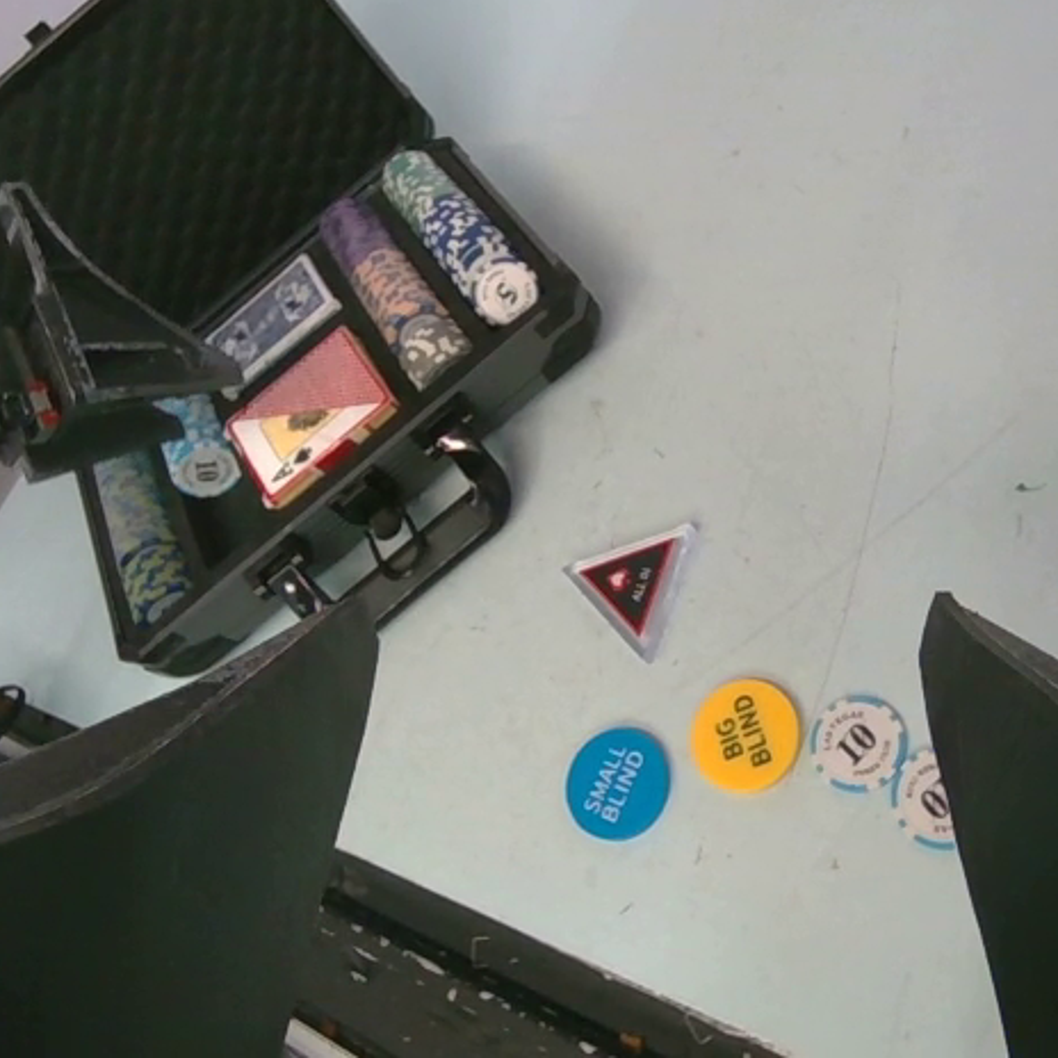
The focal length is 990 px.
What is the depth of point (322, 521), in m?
0.541
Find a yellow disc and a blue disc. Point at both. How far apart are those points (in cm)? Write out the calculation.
Yellow disc: at (749, 717), depth ≈ 43.5 cm
Blue disc: at (621, 771), depth ≈ 44.8 cm
Difference across the image ≈ 6.3 cm
Depth difference = 44.8 - 43.5 = 1.3 cm
Distance = √(difference across the image² + depth difference²) = √(6.3² + 1.3²) = 6.4 cm
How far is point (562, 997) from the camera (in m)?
0.417
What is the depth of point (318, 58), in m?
0.657
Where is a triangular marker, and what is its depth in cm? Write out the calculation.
Position in the image: (628, 578)
Edge pixels: (605, 615), (693, 539)
Apparent size = √((693 - 605)² + (615 - 539)²) = 116 px
Real size ≈ 5.8 cm
Distance from the camera = focal length × real size / apparent size = 990 × 5.8 / 116 = 49.5 cm
